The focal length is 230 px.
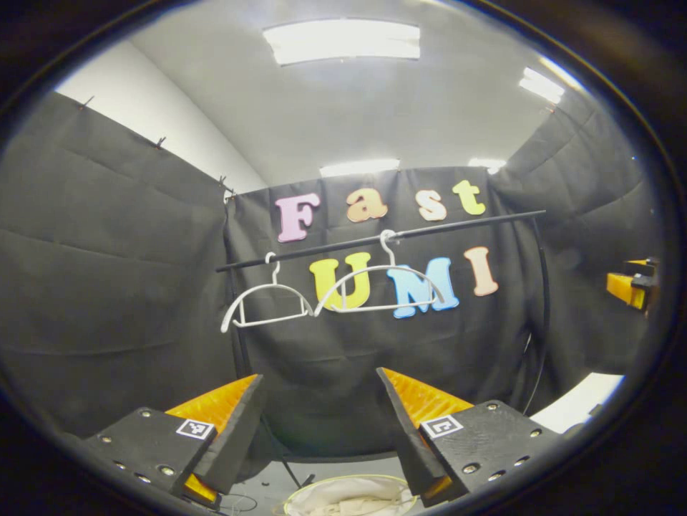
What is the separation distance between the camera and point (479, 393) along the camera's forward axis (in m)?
0.831

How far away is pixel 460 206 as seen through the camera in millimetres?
1256

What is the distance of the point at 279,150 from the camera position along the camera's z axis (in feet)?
8.792

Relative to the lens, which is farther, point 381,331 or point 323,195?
point 323,195

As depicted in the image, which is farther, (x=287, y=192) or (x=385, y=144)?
(x=385, y=144)

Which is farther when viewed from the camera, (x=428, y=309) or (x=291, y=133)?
(x=291, y=133)

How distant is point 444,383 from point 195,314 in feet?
4.502

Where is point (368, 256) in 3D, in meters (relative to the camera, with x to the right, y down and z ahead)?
(0.143, -0.011, 1.272)

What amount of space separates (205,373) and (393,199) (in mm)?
1562

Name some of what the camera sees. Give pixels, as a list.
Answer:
- round hamper [288,503]
- black rail [374,238]

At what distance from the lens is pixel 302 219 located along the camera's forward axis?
1.441 metres

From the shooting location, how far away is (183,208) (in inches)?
41.99

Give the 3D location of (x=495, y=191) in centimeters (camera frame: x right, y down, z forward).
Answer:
(100.9, -48.4, 119.8)

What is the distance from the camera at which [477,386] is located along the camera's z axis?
0.868 metres

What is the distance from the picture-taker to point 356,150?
2763 millimetres

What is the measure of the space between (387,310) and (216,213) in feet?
4.356

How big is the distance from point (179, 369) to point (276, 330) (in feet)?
1.899

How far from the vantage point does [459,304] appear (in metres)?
1.091
